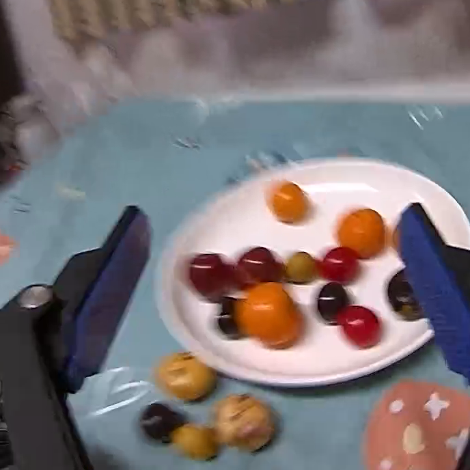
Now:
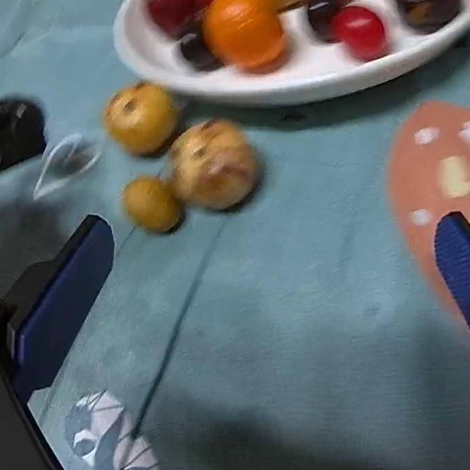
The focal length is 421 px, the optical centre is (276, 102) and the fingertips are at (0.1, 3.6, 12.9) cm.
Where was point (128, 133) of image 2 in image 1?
[177, 388]
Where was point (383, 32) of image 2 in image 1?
[375, 325]
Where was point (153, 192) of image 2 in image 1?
[195, 435]
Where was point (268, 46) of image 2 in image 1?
[286, 332]
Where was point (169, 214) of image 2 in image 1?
[208, 450]
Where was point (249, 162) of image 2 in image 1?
[268, 427]
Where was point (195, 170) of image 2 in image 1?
[229, 430]
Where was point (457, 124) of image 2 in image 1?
[423, 397]
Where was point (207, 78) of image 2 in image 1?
[238, 356]
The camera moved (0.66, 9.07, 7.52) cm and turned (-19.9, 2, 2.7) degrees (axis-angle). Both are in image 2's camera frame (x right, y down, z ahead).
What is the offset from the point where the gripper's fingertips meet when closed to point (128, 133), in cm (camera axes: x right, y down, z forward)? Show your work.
Same point in image 1: (177, 388)
Lens distortion: too large to triangulate
Depth by eye ≈ 20.4 cm
Right of the camera ≈ -7.5 cm
Down from the camera ≈ 1.6 cm
Offset = (right, down, depth) - fingertips = (-7.5, 1.6, 20.4) - (0.1, 3.6, 12.9) = (-7.6, -2.0, 7.5) cm
Between the fingers? no
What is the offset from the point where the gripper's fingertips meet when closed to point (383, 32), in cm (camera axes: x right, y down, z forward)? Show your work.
Same point in image 1: (375, 325)
Lens distortion: too large to triangulate
Depth by eye ≈ 21.2 cm
Right of the camera ≈ 5.6 cm
Down from the camera ≈ -3.7 cm
Offset = (right, down, depth) - fingertips = (5.6, -3.7, 21.2) - (0.1, 3.6, 12.9) = (5.5, -7.3, 8.3) cm
Between the fingers? no
